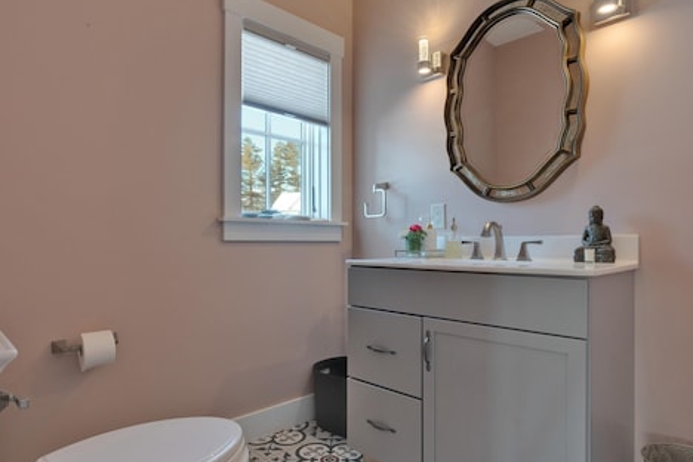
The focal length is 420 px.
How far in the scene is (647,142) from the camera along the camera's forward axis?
4.85 ft

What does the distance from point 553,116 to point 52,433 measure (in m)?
2.15

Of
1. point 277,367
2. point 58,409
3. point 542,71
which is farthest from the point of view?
point 277,367

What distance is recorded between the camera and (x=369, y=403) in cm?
161

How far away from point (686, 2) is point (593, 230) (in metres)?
0.77

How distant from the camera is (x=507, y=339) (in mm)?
1259

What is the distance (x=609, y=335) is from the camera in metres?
1.26

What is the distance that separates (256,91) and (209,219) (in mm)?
680

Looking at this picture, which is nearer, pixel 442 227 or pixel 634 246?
pixel 634 246

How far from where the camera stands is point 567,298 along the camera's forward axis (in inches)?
45.3

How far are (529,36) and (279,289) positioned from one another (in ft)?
5.05

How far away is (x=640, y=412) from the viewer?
1.46m

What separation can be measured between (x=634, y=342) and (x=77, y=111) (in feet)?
6.89

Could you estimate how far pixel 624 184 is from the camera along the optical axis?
152cm

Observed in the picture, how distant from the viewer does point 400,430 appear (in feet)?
4.93

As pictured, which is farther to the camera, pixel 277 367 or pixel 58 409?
pixel 277 367

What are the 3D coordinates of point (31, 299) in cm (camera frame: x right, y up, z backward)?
(-105, -23, -135)

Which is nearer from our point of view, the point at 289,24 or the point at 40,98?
the point at 40,98

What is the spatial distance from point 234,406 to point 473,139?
1.62 m

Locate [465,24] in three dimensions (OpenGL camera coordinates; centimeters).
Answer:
(54, 94, -198)

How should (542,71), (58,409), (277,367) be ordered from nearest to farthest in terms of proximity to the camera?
(58,409), (542,71), (277,367)

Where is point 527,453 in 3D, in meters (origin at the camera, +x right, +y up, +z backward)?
(0.52, -0.65, -1.21)

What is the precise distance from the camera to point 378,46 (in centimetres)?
235
